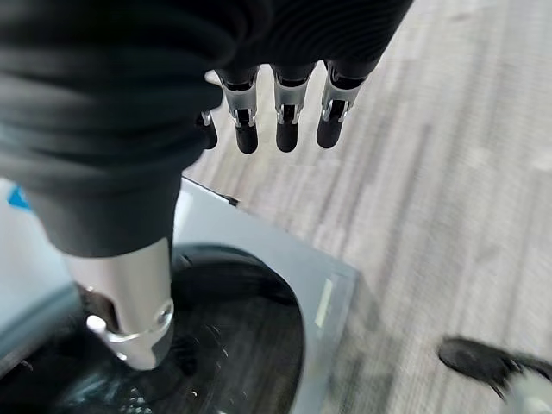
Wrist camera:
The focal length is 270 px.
**Question:** Tell me the distance between the point at (247, 185) and the point at (468, 215). In cm, please. Digits only.
**Answer:** 68.5

**Question:** Along the camera's viewing axis, how much farther is the point at (434, 106) than the point at (468, 215)? In cm, please. Digits only.
**Answer:** 11.9

**Question:** From the camera's point of view, is the point at (247, 185) more than 50 centimetres away?
**Answer:** Yes

